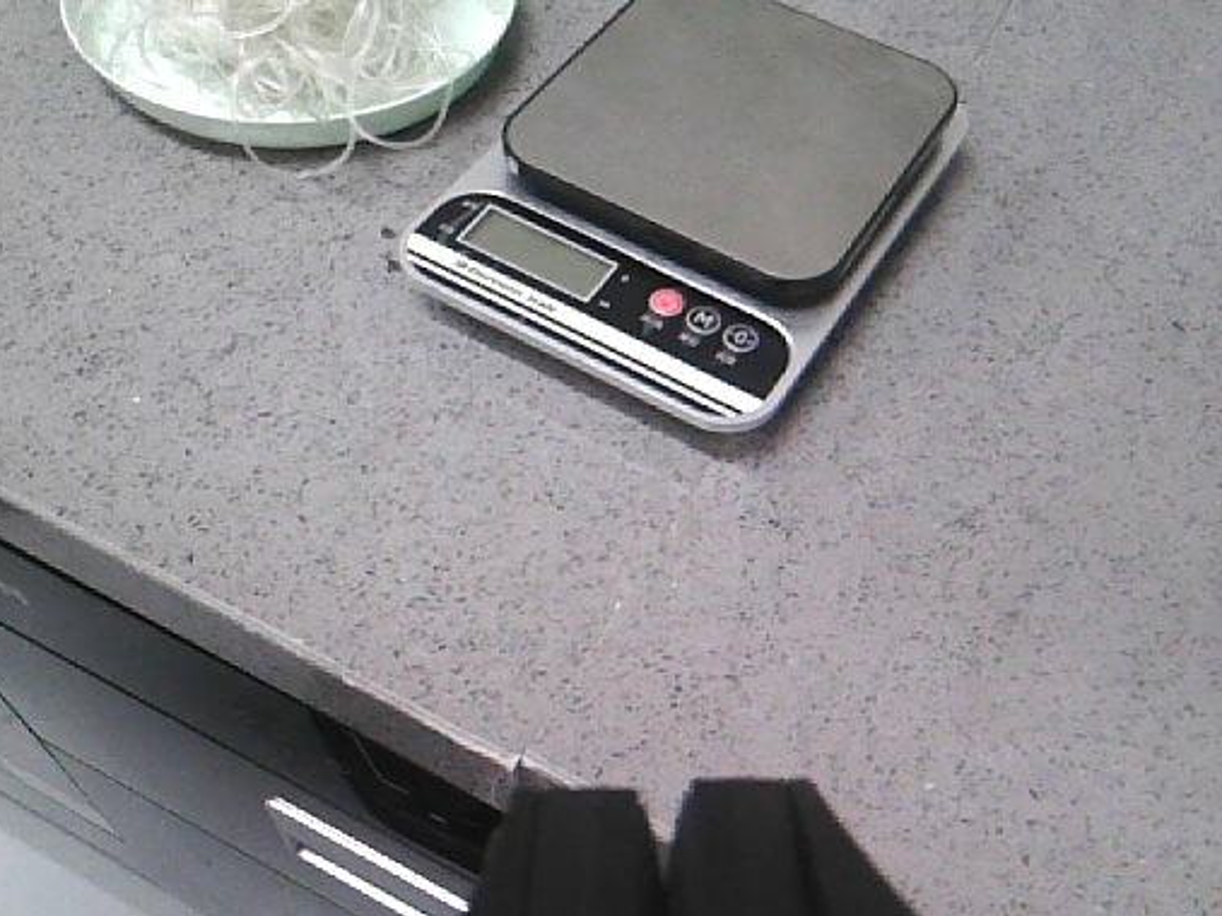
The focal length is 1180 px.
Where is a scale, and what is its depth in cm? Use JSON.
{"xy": [678, 218], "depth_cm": 41.2}
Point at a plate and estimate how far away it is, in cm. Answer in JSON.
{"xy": [186, 97], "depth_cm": 46.6}
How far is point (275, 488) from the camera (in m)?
0.381
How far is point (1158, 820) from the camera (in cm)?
34.0
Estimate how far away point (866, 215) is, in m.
0.419
